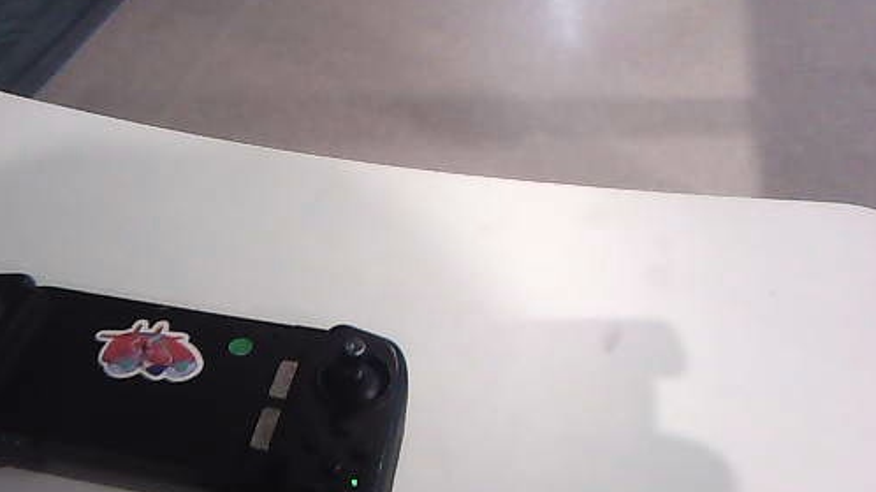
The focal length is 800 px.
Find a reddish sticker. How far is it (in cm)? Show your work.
Location: (155, 352)
Opposite edges: (101, 351), (197, 351)
Size in pixels = 197 − 101 = 96 px
Real size ≈ 4.2 cm
Distance from the camera = focal length × real size ÷ size in pixels = 800 × 4.2 ÷ 96 = 35.0 cm
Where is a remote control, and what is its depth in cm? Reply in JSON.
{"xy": [14, 373], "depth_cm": 33.6}
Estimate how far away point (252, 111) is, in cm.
176.8
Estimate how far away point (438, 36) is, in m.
1.945
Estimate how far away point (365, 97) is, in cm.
178.2
